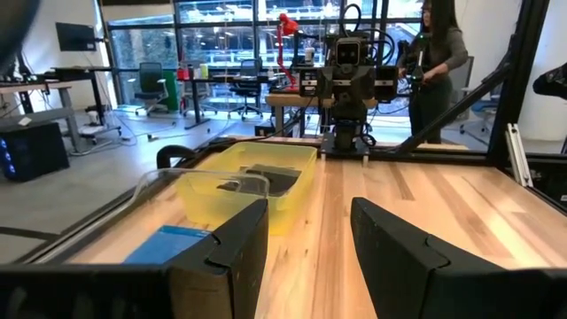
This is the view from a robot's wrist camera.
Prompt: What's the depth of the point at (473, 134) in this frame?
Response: ~3464 millimeters.

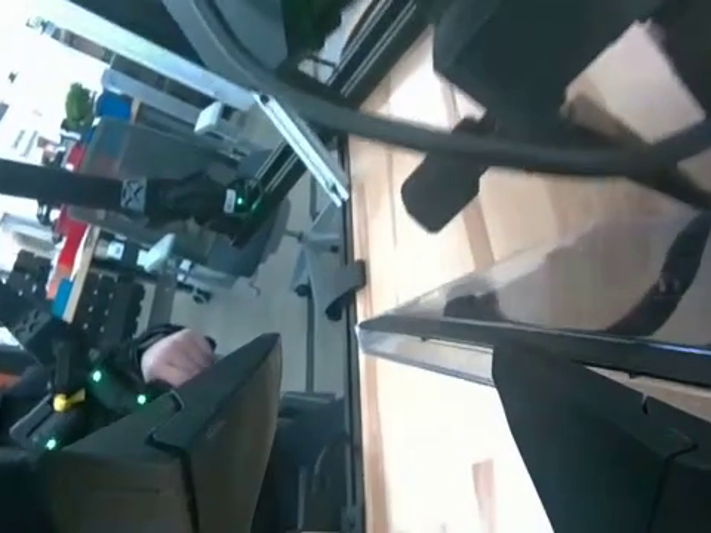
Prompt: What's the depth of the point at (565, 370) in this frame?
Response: ~84 millimeters.

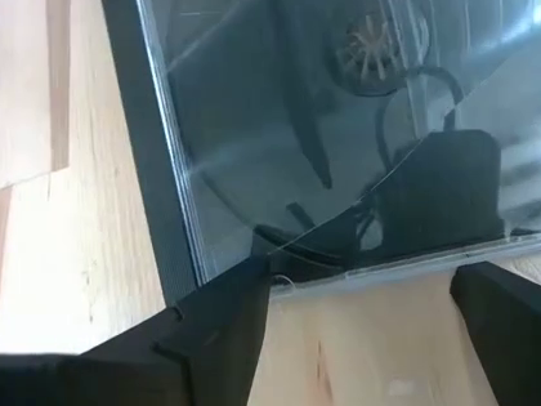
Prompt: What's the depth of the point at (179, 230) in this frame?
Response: ~121 millimeters.

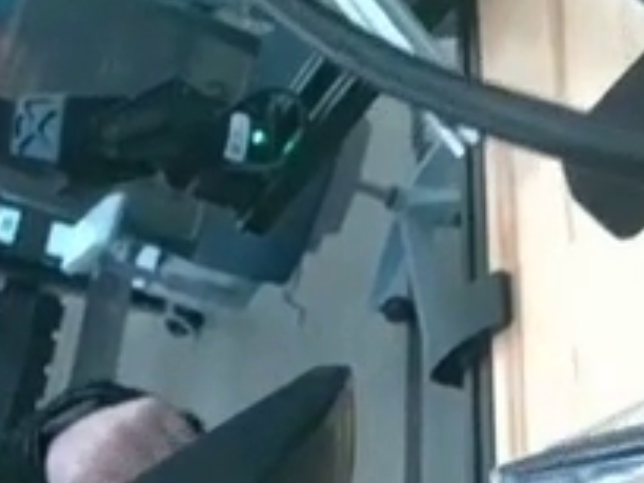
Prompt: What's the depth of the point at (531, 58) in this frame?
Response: ~371 millimeters.

